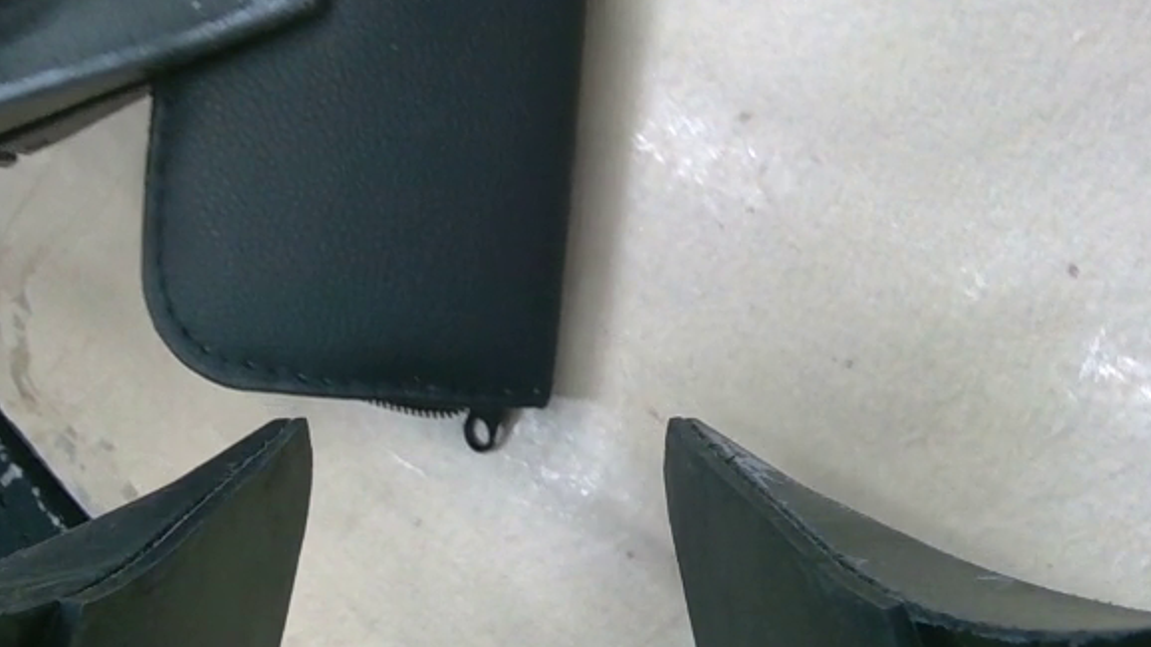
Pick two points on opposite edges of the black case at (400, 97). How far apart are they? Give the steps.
Actual span ≈ 8.7 cm
Opposite edges: (164, 81), (573, 110)
Apparent span = √((573 - 164)² + (110 - 81)²) = 410 px
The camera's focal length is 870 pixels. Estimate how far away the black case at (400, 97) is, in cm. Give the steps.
Depth = focal length · actual span / apparent span = 870 · 8.7 / 410 = 18.5 cm
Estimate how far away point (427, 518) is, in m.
0.218
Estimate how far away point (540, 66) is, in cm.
18.6
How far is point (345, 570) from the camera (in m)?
0.230
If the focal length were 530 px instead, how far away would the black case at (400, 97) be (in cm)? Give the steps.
Depth = focal length · actual span / apparent span = 530 · 8.7 / 410 = 11.2 cm
